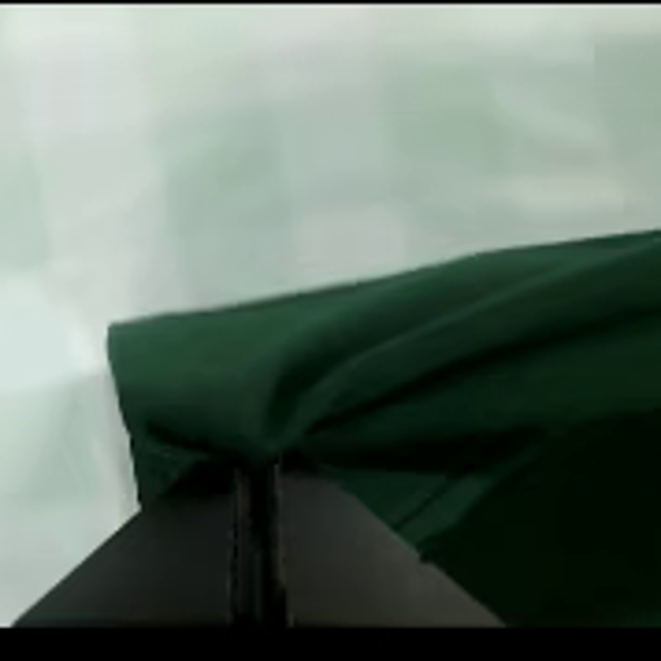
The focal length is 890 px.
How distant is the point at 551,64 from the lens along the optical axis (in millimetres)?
316

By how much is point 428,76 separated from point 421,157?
2.9 centimetres

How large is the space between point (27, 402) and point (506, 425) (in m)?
0.154

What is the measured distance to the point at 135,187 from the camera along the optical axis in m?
0.285

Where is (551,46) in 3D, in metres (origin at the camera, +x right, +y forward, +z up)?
(0.077, 0.316, 0.099)

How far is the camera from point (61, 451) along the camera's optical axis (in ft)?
0.902

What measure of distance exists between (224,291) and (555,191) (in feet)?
0.391

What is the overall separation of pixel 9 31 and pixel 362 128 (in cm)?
12.0

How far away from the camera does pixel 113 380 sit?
0.278m

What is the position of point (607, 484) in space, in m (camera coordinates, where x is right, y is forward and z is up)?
(0.092, 0.305, -0.052)

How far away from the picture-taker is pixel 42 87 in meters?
0.282

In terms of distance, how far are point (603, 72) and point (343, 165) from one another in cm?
10.0

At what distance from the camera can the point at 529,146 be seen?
312 millimetres

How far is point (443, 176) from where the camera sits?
305mm

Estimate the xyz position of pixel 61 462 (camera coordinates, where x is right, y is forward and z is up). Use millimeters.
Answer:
(-84, 275, -41)

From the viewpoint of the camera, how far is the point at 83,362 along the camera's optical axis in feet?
0.912

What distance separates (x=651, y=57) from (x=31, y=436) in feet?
0.816

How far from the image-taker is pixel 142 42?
290 millimetres
